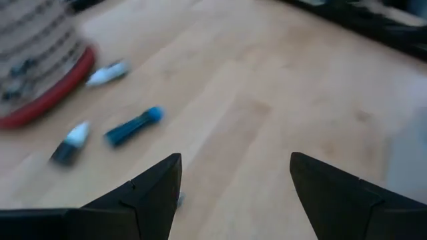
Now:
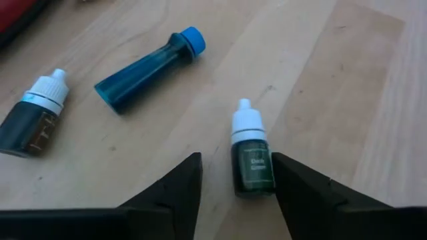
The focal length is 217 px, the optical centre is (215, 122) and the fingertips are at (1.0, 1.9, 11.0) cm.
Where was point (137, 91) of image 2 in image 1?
[126, 137]
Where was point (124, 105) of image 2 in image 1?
[119, 142]
